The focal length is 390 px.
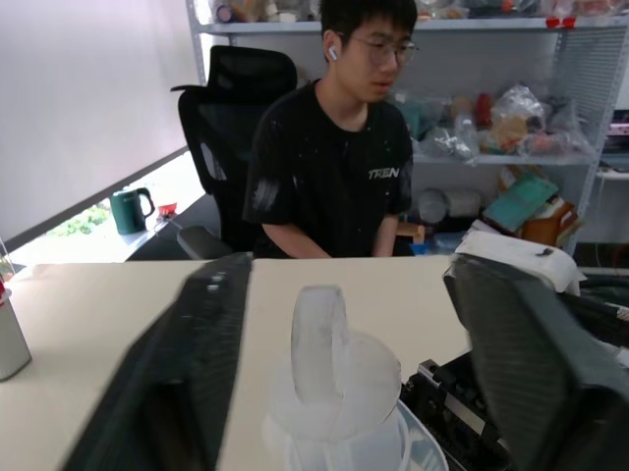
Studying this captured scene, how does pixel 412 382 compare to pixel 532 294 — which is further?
pixel 412 382

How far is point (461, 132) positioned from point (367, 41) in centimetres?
90.3

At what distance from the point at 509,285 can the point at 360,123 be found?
0.863 metres

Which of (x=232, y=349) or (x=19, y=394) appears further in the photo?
(x=19, y=394)

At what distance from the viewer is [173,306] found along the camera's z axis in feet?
0.240

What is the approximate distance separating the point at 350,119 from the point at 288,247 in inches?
12.82

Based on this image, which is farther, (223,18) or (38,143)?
(223,18)

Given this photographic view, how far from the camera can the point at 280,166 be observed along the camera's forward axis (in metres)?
0.871

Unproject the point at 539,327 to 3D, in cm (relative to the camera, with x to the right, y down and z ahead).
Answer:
(3.9, 1.6, 6.7)

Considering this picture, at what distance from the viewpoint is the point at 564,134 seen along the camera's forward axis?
1487 mm

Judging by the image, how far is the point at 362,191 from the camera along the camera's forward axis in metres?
0.942

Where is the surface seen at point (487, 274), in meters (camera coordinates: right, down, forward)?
(0.038, 0.008, 0.085)

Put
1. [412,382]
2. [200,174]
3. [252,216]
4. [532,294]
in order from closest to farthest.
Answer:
1. [532,294]
2. [412,382]
3. [252,216]
4. [200,174]

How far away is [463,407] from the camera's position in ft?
0.553

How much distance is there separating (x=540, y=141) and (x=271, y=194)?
1171mm

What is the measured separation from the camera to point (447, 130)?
1516 mm

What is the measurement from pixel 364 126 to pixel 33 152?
30.64 inches

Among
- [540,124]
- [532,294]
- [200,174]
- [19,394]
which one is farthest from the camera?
[540,124]

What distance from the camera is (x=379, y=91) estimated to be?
31.73 inches

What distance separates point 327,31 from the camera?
0.774m

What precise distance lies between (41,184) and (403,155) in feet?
2.924

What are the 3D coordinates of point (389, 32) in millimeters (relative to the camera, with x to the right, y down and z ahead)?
(140, -390, 728)

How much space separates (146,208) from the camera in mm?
1535
